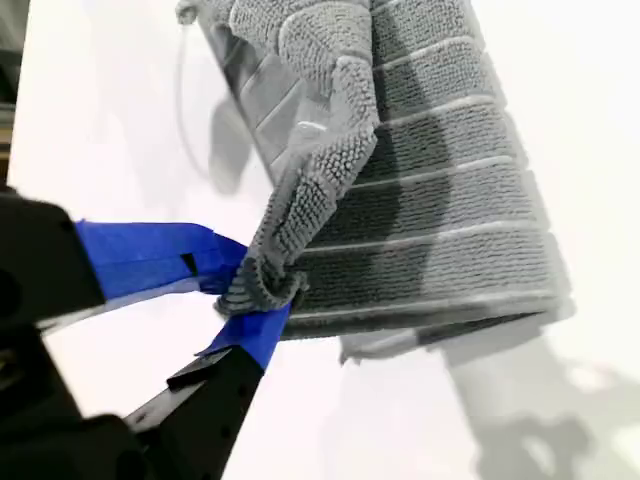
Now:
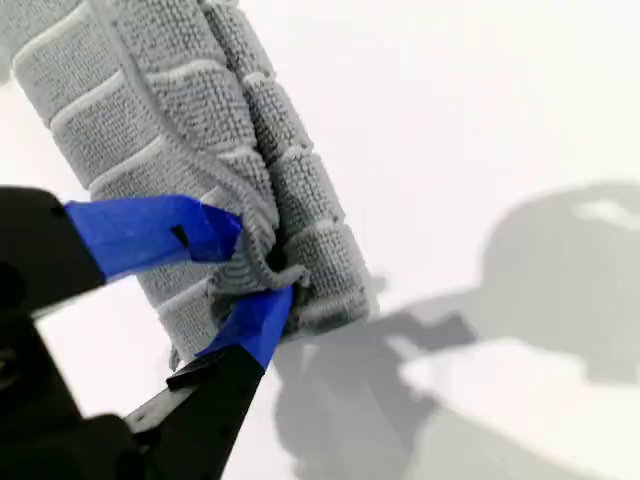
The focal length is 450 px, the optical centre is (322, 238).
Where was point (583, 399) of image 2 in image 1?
out of view
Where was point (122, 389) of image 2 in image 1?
[305, 395]
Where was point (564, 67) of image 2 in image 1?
out of view
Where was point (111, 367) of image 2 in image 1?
[299, 376]
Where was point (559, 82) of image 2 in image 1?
out of view
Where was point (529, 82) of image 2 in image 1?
out of view
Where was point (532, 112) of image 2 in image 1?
out of view
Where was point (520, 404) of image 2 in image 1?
out of view
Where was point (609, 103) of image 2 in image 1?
out of view
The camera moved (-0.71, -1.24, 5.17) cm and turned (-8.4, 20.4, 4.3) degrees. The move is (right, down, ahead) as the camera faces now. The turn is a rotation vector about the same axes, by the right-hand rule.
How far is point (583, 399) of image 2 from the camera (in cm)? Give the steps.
Same point in image 1: out of view, so can't triangulate
Estimated depth ≈ 14.2 cm
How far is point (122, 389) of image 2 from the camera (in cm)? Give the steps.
Same point in image 1: (305, 395)
Lens distortion: small
Without the rotation = (305, 395) rotated by (8.4, -20.4, -4.3) degrees = (150, 339)
Disparity in y = 339 - 389 = -50 px
Pixels from centre = 339 - 238 = 101 px
Depth = (focal length × move down - pixels from centre × move ahead) / disparity = (450 × (-1.24) - 101 × 5.17) / (-50) = (-558 - 522.17) / (-50) = -1080.17 / (-50) = 21.6 cm
